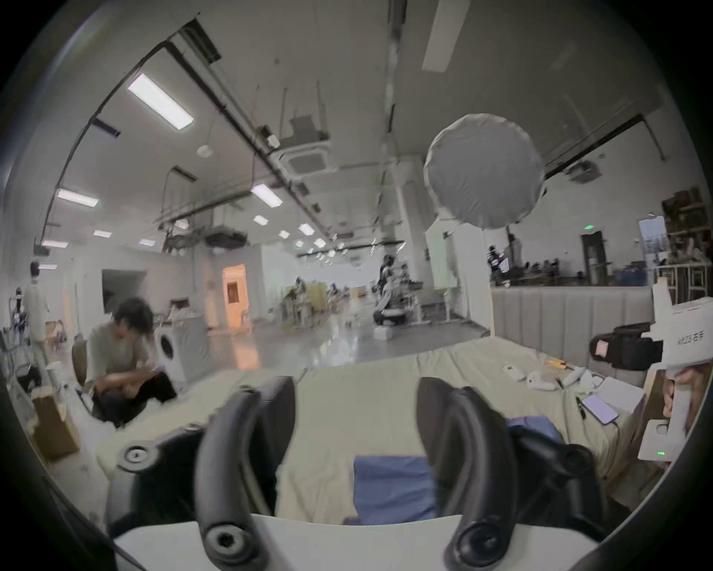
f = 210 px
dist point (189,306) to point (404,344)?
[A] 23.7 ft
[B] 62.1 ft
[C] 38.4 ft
[A] 23.7 ft

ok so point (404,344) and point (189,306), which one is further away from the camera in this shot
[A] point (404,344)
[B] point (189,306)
[B] point (189,306)

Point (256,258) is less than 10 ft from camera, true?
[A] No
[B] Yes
[A] No

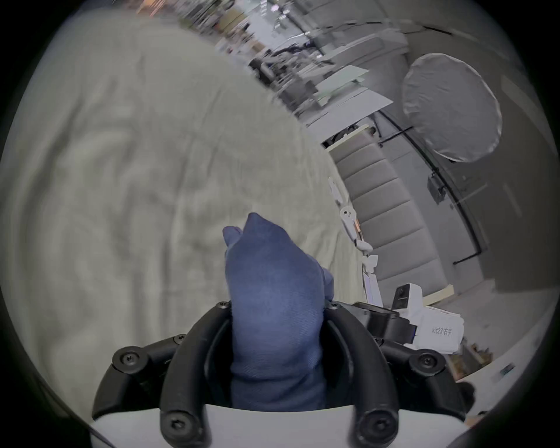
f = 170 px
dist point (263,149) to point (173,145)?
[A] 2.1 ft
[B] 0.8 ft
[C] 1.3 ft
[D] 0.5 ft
[B] 0.8 ft

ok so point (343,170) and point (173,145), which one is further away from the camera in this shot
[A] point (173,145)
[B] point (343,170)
[B] point (343,170)

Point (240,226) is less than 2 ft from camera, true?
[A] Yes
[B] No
[A] Yes

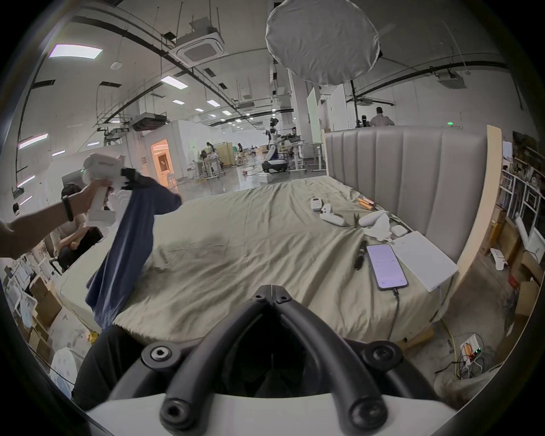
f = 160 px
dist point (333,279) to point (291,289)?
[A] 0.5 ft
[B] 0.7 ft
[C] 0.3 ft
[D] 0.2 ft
[C] 0.3 ft

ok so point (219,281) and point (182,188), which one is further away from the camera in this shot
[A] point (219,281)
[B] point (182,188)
[B] point (182,188)

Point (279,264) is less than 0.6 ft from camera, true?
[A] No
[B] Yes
[A] No

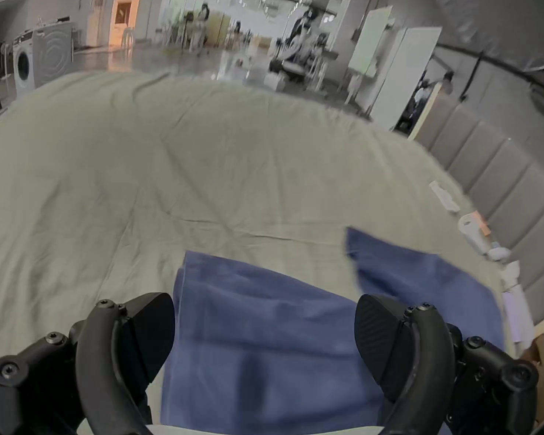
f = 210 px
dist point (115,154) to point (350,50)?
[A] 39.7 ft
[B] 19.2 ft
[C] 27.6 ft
[B] 19.2 ft

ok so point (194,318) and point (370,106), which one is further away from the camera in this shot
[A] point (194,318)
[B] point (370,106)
[B] point (370,106)

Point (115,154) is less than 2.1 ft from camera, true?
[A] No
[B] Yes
[B] Yes

